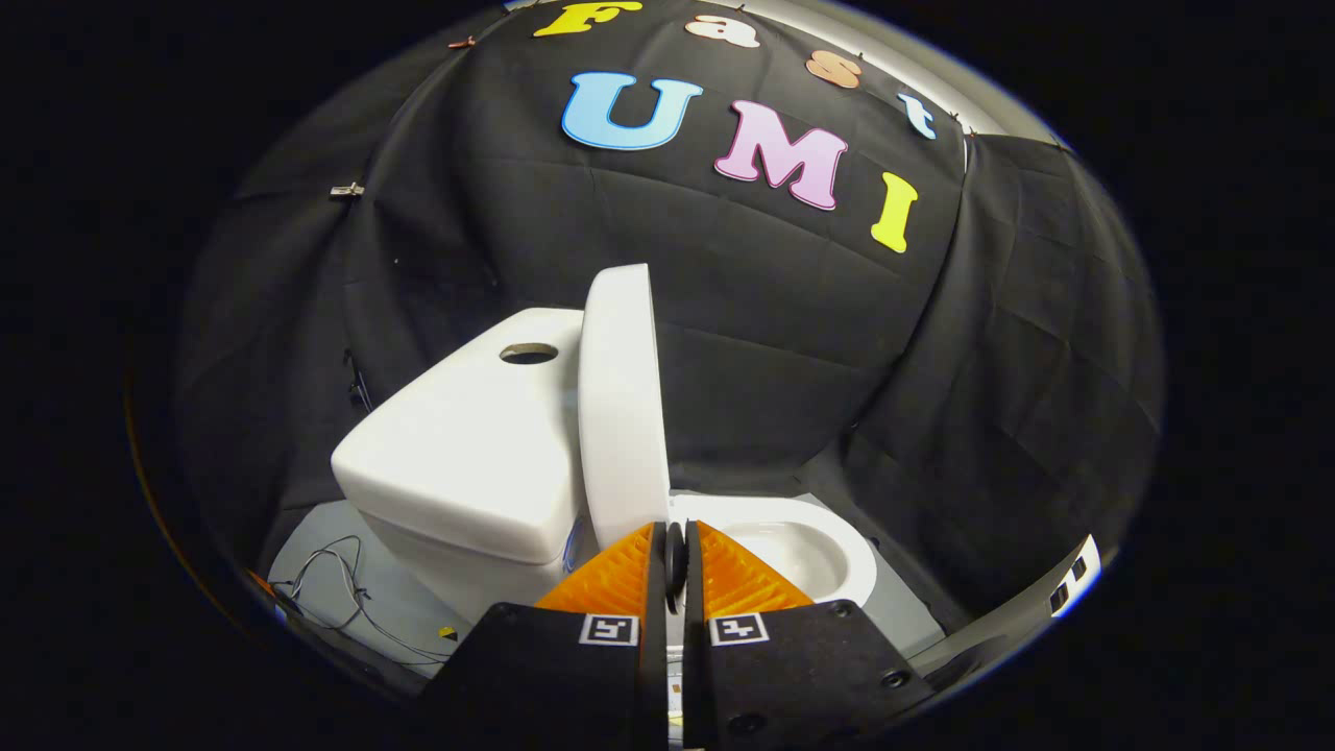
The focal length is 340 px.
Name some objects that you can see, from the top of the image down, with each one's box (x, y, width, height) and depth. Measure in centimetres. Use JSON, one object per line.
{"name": "colorful letter", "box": [714, 100, 134, 111], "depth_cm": 64.6}
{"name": "colorful letter", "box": [871, 172, 47, 81], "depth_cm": 78.9}

